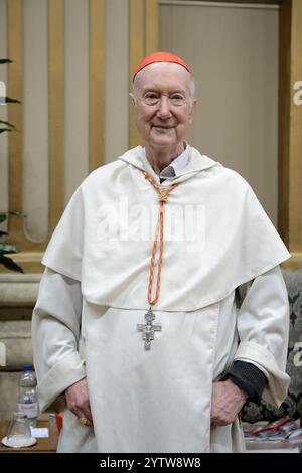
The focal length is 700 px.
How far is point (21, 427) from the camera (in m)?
2.57
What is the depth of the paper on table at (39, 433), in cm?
270.1
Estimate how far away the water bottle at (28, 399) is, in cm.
300.0
